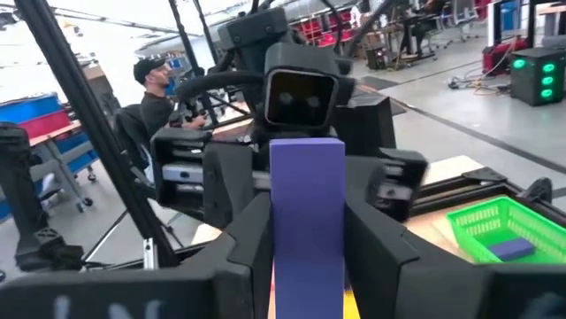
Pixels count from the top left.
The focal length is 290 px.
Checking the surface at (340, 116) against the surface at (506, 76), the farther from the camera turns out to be the surface at (506, 76).
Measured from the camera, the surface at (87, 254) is 2.60 m away.
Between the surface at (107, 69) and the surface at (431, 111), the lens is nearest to the surface at (431, 111).
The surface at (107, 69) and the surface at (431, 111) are 4.59 m apart.
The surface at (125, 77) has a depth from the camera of 4.34 m.
